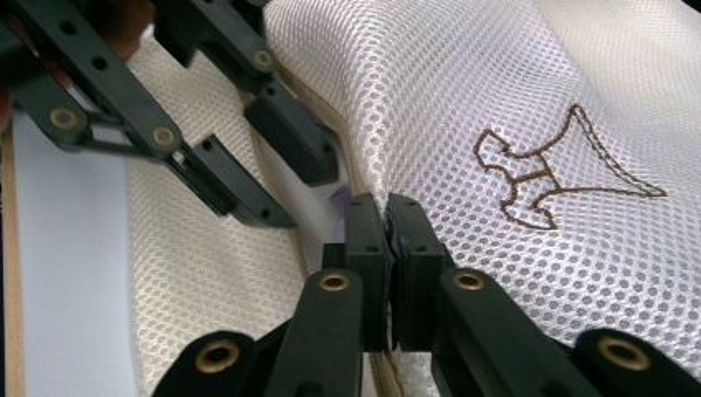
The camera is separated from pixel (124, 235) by 17.4 cm.
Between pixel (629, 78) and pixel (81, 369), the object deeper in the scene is pixel (629, 78).
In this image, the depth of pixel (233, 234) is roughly 17.8 cm.
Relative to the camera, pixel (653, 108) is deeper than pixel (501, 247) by 12.5 cm.
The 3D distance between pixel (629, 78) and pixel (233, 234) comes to 29.2 cm.
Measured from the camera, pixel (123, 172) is 19.2 cm away.
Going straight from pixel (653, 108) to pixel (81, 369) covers 35.7 cm.
